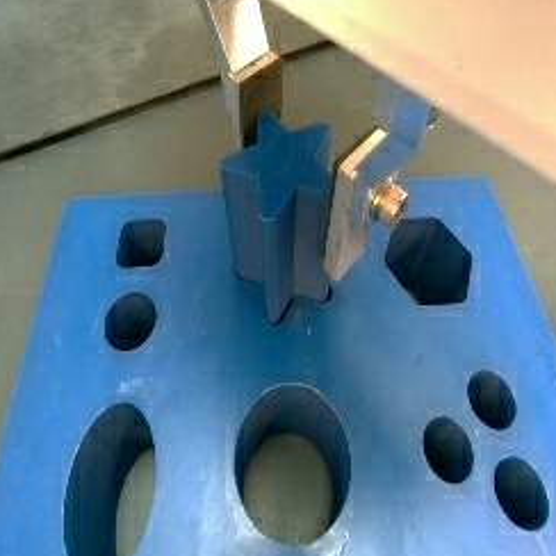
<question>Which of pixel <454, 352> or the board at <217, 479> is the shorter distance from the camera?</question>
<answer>The board at <217, 479></answer>
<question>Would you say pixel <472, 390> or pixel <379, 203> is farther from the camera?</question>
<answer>Pixel <472, 390></answer>
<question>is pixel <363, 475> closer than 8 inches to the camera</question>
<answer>Yes</answer>
